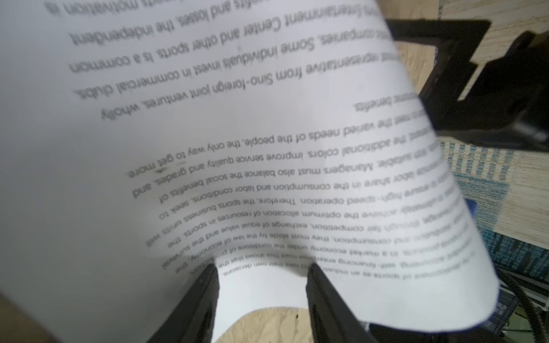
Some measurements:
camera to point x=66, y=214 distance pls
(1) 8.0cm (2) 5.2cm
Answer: 2
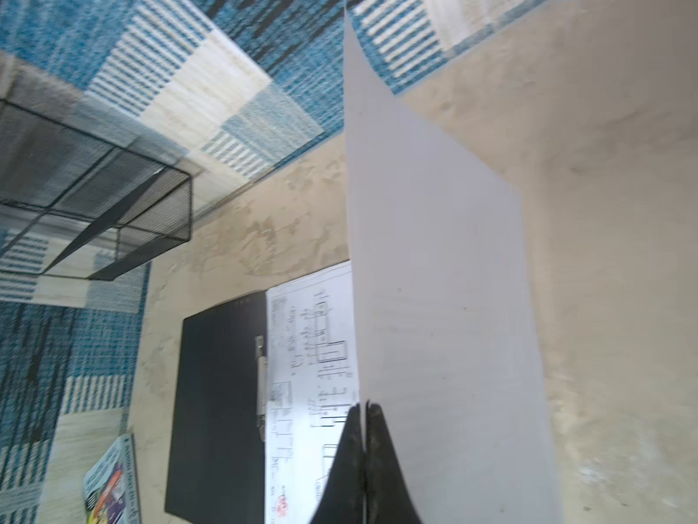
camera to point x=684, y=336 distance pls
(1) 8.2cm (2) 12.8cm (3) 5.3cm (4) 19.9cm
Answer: 4
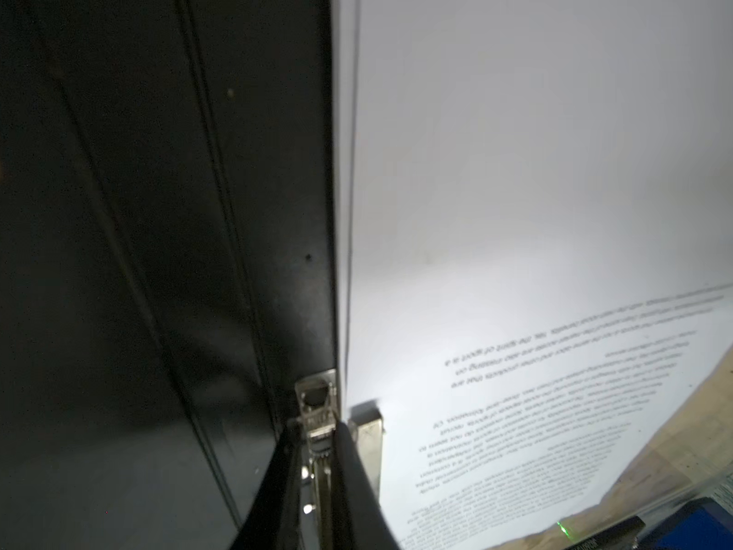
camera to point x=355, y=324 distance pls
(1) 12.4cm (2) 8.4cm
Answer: 2
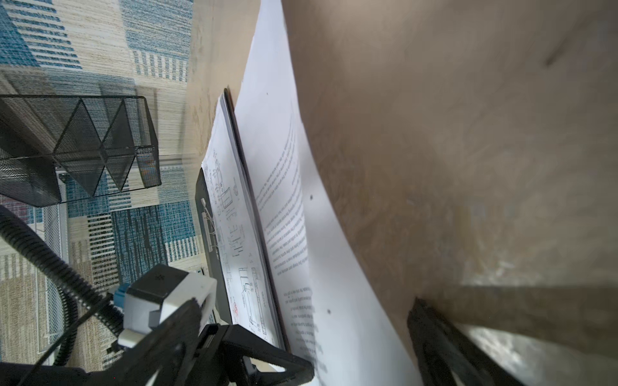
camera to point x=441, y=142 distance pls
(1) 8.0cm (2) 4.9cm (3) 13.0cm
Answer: 1
